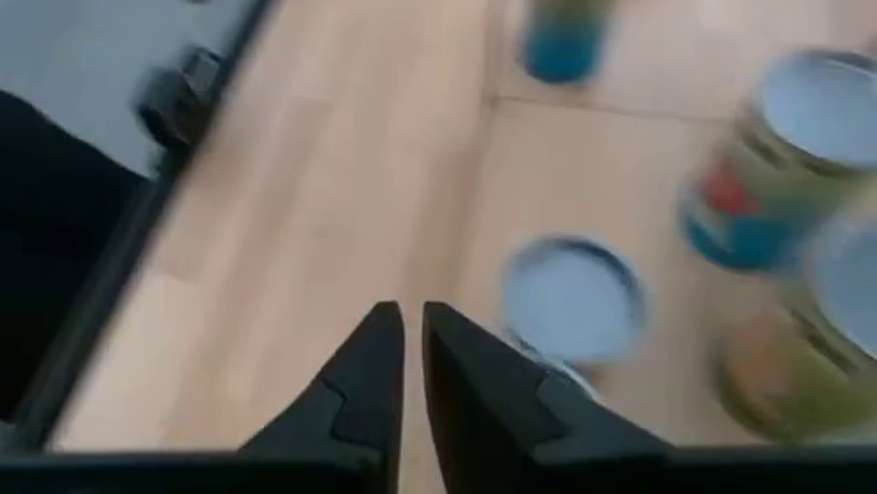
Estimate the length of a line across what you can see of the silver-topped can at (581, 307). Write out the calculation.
True span ≈ 6.5 cm
Opposite edges: (505, 272), (641, 335)
Span in pixels = √((641 − 505)² + (335 − 272)²) = 150 px
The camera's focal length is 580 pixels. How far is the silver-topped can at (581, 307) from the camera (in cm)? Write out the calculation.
Depth = focal length × true span / span in pixels = 580 × 6.5 / 150 = 25.1 cm
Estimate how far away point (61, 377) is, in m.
0.381
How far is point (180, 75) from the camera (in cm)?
44.8
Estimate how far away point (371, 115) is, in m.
0.473
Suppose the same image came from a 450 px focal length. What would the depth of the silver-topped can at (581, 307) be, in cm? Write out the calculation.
Depth = focal length × true span / span in pixels = 450 × 6.5 / 150 = 19.5 cm
